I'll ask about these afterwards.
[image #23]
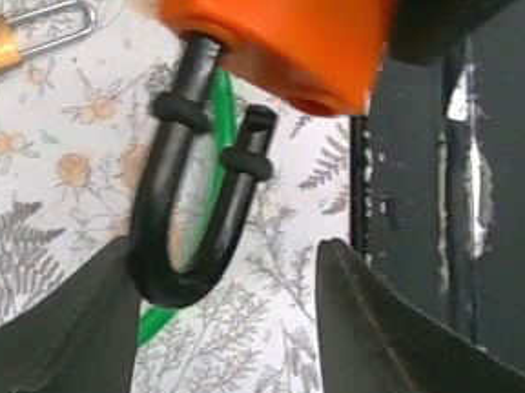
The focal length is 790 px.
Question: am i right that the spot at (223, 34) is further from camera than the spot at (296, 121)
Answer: No.

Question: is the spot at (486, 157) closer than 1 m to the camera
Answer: Yes.

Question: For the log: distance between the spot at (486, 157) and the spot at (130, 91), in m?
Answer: 0.206

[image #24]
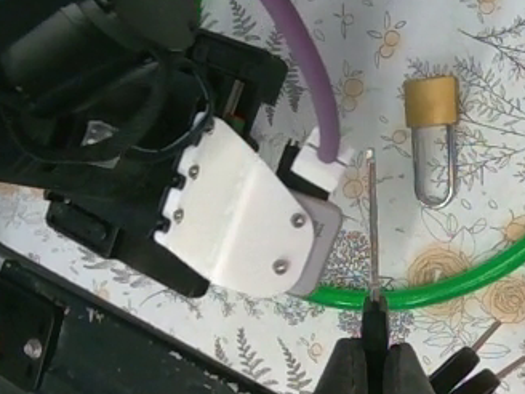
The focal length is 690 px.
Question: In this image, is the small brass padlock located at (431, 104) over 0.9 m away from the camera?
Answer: No.

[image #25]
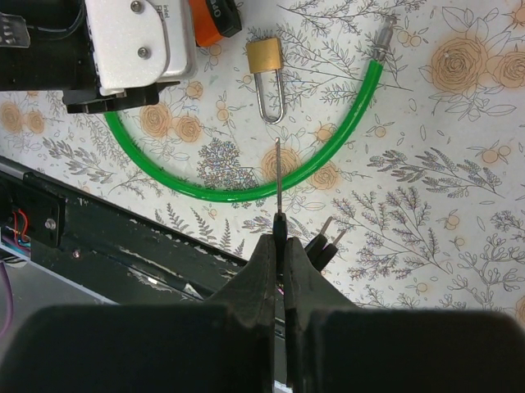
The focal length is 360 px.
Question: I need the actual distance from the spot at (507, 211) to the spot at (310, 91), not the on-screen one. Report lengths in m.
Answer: 0.196

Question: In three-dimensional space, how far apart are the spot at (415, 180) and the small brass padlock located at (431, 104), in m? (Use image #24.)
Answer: 0.043

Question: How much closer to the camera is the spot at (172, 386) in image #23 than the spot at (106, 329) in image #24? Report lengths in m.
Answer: 0.086

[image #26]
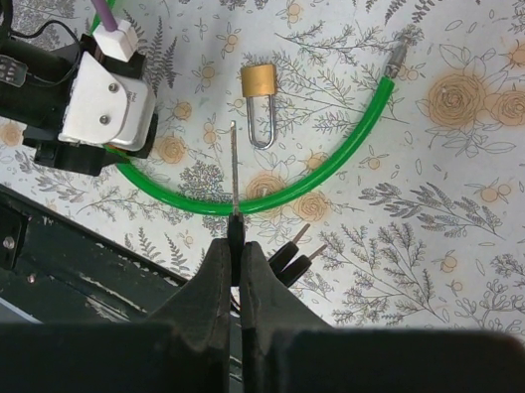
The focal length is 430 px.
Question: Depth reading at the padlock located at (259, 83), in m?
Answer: 0.375

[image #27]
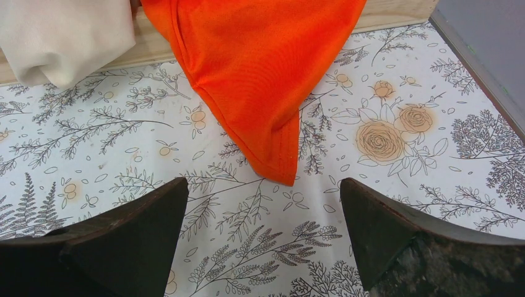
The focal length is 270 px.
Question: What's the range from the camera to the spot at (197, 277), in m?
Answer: 0.179

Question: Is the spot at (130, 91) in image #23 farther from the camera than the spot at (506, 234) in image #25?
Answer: Yes.

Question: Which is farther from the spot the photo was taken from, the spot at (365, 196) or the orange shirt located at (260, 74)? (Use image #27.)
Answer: orange shirt located at (260, 74)

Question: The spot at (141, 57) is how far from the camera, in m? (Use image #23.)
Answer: 0.442

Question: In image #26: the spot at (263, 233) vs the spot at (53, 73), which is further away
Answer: spot at (263, 233)

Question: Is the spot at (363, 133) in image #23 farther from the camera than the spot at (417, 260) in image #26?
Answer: Yes.

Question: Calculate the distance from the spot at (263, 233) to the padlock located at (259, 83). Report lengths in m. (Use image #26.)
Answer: 0.133

